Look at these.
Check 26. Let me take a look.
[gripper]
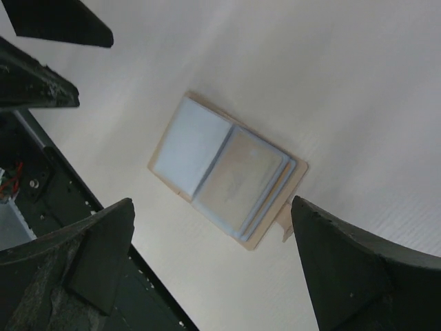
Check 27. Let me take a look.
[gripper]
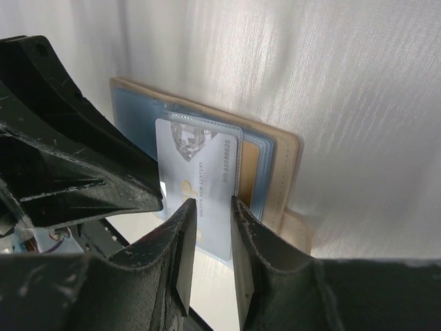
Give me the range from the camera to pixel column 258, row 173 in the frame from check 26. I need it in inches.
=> 10.3 in
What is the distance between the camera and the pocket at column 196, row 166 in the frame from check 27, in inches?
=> 6.1 in
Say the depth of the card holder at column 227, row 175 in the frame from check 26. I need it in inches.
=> 10.8 in
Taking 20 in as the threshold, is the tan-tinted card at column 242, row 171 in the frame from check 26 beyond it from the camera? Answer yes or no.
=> No
